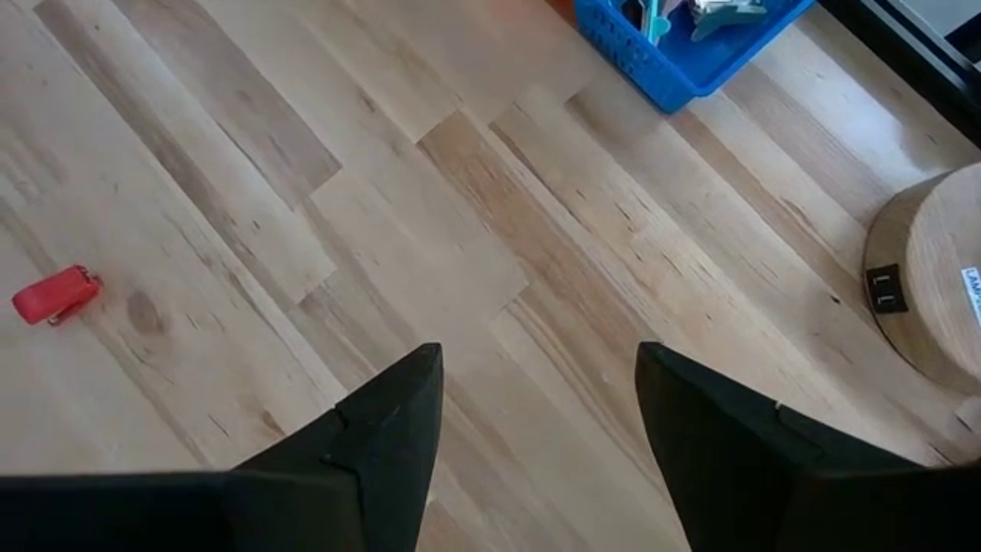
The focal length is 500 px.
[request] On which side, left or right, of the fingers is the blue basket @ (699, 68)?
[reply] right
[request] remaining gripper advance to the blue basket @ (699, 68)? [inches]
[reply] 10.4
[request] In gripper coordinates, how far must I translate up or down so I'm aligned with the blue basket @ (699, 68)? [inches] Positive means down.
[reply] -2.7
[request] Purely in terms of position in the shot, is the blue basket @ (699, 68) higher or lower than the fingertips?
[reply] higher
